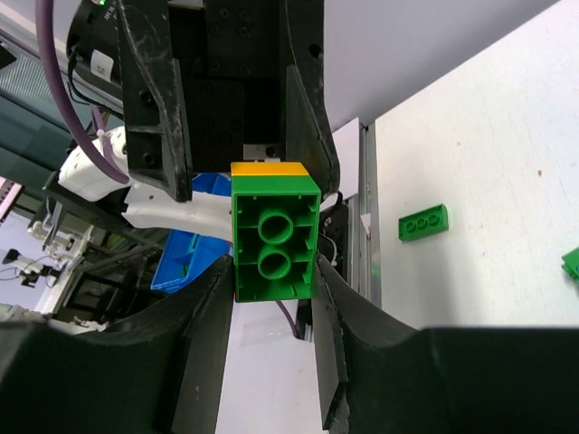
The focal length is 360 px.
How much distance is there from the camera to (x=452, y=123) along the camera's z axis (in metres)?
0.51

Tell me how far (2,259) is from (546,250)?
3529mm

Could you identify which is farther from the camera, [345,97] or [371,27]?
[345,97]

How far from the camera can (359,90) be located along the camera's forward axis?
2.141 ft

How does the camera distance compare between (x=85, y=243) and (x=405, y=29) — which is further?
(x=85, y=243)

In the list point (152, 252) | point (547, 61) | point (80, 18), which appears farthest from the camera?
point (152, 252)

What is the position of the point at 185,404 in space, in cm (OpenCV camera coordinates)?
(-2.2, 3.8, 7.4)

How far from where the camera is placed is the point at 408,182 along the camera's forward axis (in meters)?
0.52

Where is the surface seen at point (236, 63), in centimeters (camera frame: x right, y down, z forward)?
(-2.8, -8.3, 18.6)

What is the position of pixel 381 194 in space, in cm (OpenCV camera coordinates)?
(14.2, -4.3, 55.0)

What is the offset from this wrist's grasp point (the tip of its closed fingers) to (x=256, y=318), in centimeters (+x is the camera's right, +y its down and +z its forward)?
(-5.4, 15.8, 49.4)

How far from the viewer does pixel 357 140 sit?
657 mm

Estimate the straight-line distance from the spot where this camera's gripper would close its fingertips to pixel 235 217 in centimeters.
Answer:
3.2

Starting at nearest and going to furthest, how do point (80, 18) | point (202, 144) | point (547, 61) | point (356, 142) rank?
point (202, 144), point (80, 18), point (547, 61), point (356, 142)

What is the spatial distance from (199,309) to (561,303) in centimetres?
34.5

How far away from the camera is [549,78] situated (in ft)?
1.37

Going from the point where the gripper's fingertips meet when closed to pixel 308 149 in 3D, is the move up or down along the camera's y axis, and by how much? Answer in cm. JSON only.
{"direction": "up", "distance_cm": 4.8}

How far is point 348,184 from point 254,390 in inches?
14.60

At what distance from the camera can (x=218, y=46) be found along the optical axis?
0.18m

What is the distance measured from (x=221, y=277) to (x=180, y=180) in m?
0.04

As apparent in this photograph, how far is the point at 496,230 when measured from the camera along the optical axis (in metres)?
0.39

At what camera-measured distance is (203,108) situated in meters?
0.19

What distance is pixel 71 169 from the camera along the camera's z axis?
1.381 feet

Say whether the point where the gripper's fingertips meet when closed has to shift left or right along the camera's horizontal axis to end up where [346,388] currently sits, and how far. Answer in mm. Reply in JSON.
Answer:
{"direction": "right", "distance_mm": 18}

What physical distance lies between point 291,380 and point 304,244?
428 millimetres

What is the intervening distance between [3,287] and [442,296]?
3.46m

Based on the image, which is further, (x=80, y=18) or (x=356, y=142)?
(x=356, y=142)
